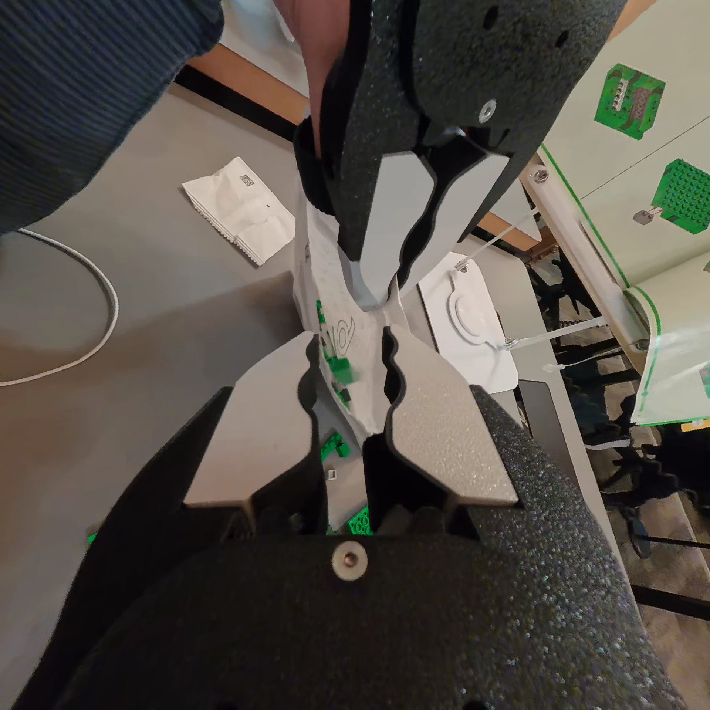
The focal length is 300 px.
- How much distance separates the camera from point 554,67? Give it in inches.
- ~3.4 inches
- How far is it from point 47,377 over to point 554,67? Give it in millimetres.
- ~272 millimetres
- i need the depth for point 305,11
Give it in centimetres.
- ~8.3 centimetres
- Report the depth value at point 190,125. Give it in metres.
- ~0.285 metres
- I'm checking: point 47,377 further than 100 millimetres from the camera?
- Yes
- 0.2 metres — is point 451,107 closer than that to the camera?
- Yes
